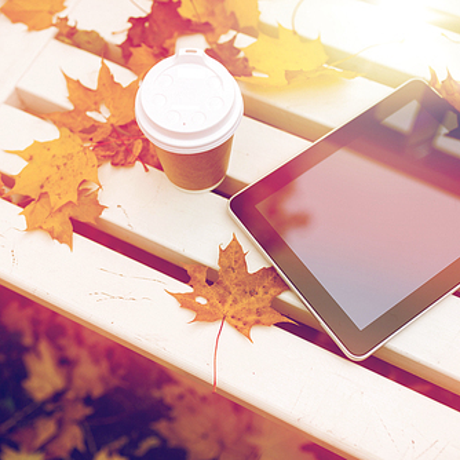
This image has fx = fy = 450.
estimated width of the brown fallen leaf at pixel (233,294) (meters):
0.112
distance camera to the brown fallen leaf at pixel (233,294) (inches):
17.0
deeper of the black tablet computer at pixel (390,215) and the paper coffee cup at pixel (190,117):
black tablet computer
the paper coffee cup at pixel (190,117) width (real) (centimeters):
8.4
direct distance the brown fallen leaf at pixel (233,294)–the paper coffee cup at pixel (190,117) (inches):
6.8
